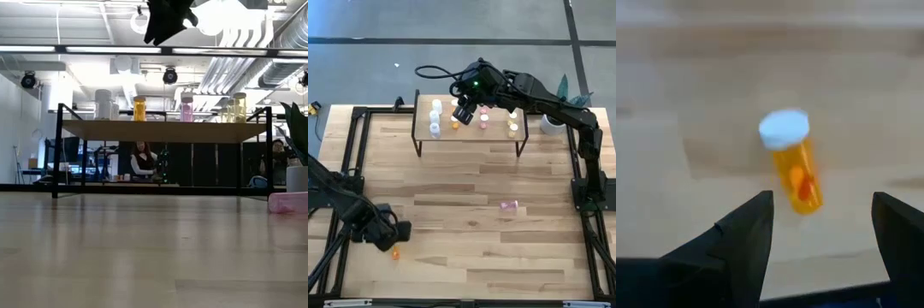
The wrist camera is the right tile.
Estimate how much forward motion is left before the fingertips draw level with the small orange white-capped medicine bottle at x=794, y=167. A rough figure will do. Tell me briefly. Approximately 66 millimetres.
So if I just push forward from here, do I pass within 40 millimetres of the small orange white-capped medicine bottle at x=794, y=167? yep
